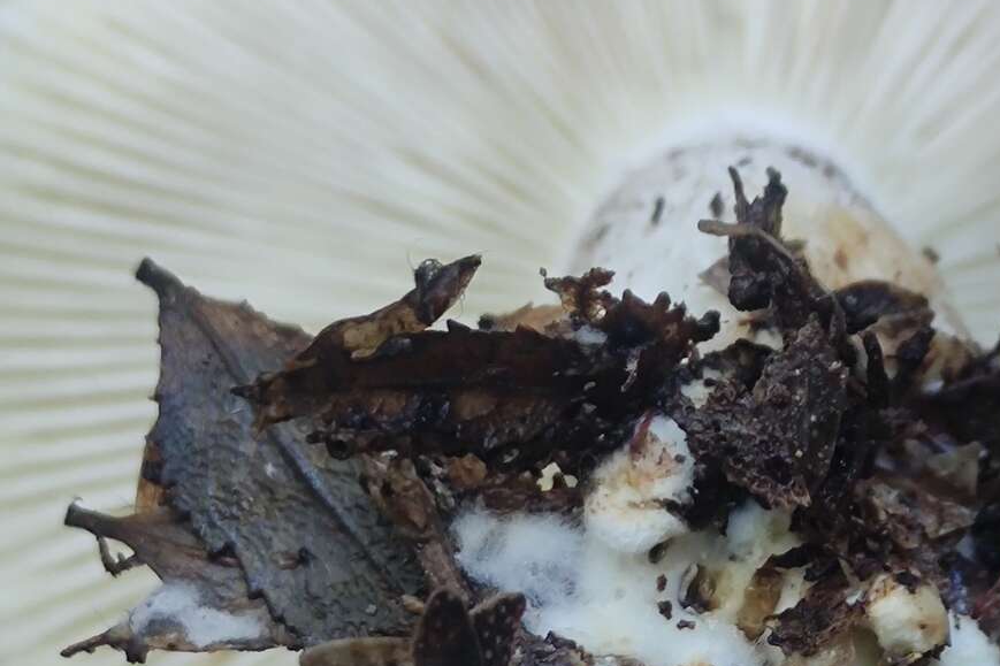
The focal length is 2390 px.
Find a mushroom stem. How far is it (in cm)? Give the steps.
Location: (701, 193)
Opposite edges: (597, 212), (932, 263)
Span in the image = √((932 - 597)² + (263 - 212)²) = 339 px
True span ≈ 2.2 cm
Depth = focal length · true span / span in the image = 2390 · 2.2 / 339 = 15.5 cm
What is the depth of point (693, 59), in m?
0.173
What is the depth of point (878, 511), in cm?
13.2
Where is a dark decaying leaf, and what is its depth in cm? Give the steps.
Location: (267, 475)
Opposite edges: (139, 268), (366, 632)
Span in the image = √((366 - 139)² + (632 - 268)²) = 429 px
True span ≈ 2.3 cm
Depth = focal length · true span / span in the image = 2390 · 2.3 / 429 = 12.8 cm
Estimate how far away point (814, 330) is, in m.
0.132
